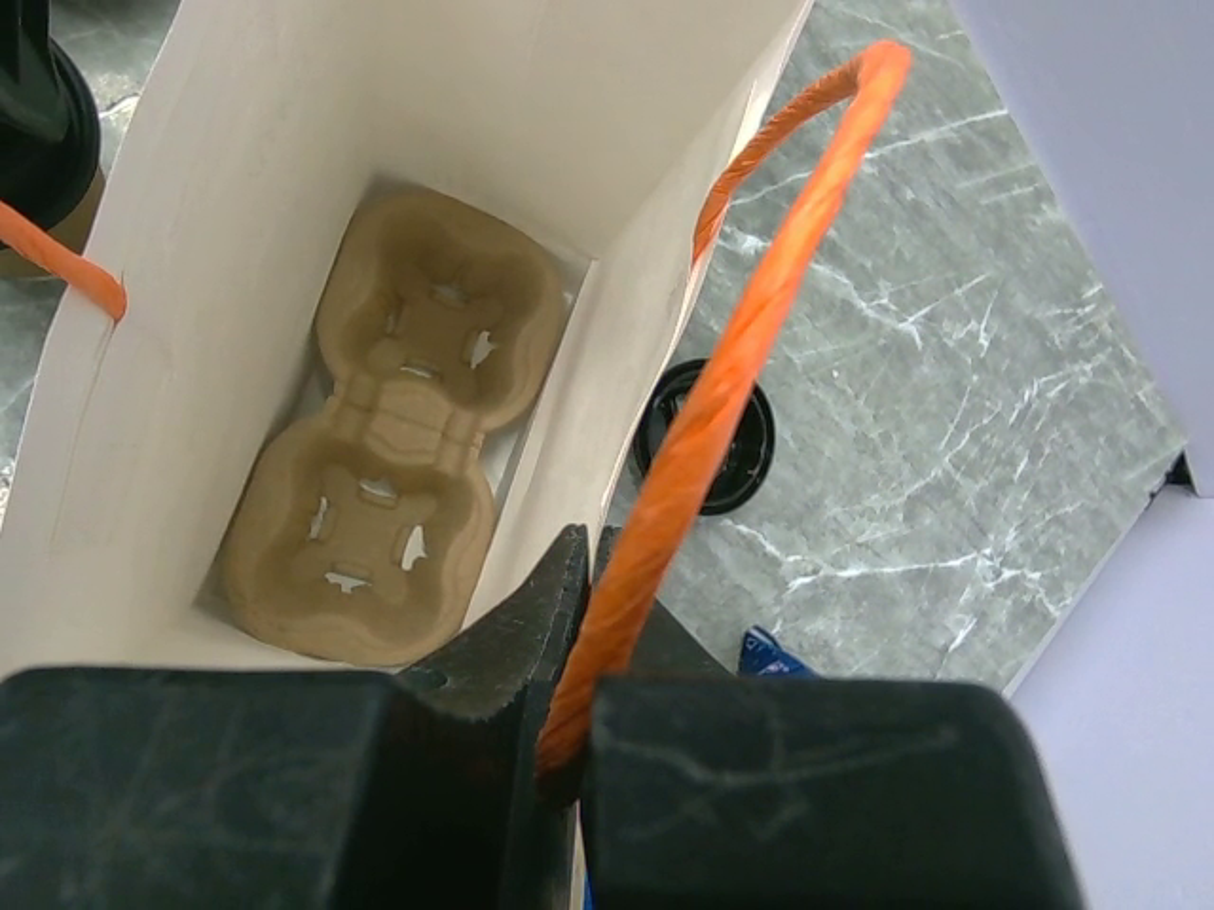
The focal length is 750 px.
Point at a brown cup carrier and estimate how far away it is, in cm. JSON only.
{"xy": [361, 531], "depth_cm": 30.5}
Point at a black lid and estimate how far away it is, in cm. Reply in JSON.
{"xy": [752, 450], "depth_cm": 44.7}
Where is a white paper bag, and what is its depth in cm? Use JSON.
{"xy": [583, 122], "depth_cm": 25.2}
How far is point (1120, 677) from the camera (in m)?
0.546
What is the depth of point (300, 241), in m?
0.261
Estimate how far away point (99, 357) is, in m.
0.170
